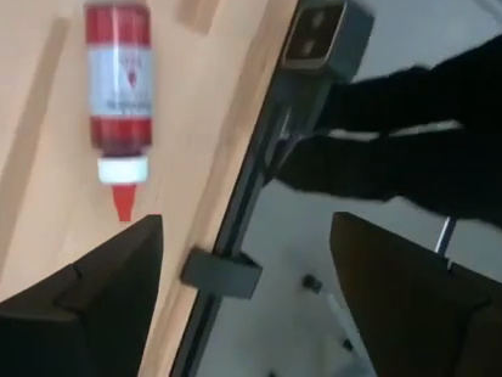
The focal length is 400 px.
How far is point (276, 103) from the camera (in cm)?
28.4
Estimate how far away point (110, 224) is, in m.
0.249
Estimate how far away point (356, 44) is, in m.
0.239
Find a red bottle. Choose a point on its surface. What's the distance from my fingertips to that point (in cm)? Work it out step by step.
Where the fingertips would meet: at (253, 231), depth ≈ 11.0 cm
Red bottle: at (119, 71), depth ≈ 20.4 cm
Ahead = object depth - fingertip depth = 20.4 - 11.0 = 9.4 cm
Right of the fingertips ≈ -6.0 cm
Down from the fingertips ≈ -6.6 cm
Total distance = sqrt(ahead^2 + right^2 + down^2) = sqrt(9.4^2 + (-6.0)^2 + (-6.6)^2) = 13.0 cm
